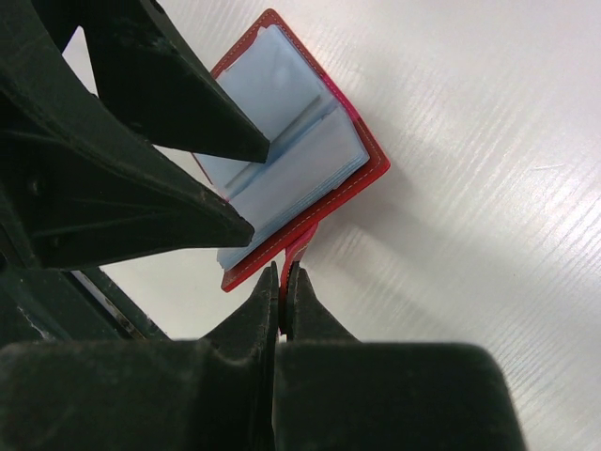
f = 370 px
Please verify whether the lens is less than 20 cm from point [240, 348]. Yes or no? Yes.
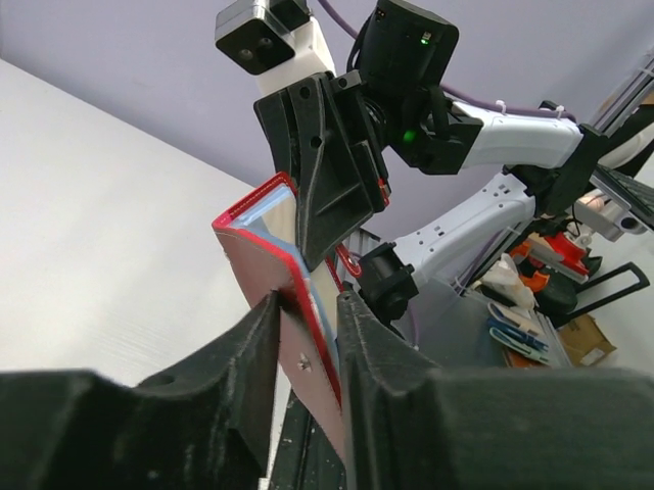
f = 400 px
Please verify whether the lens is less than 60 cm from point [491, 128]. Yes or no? Yes.
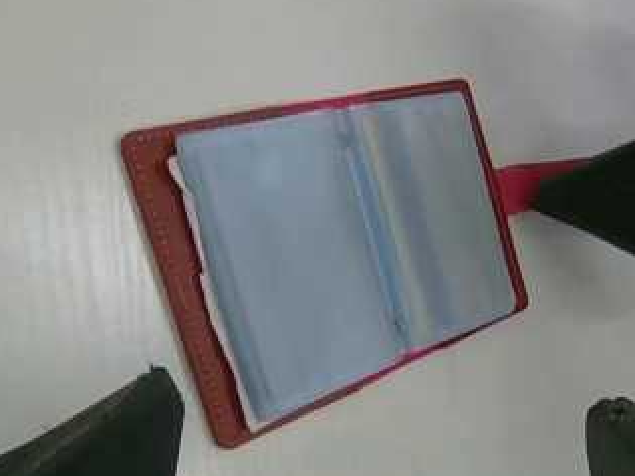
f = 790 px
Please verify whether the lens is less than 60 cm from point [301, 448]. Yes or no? Yes.
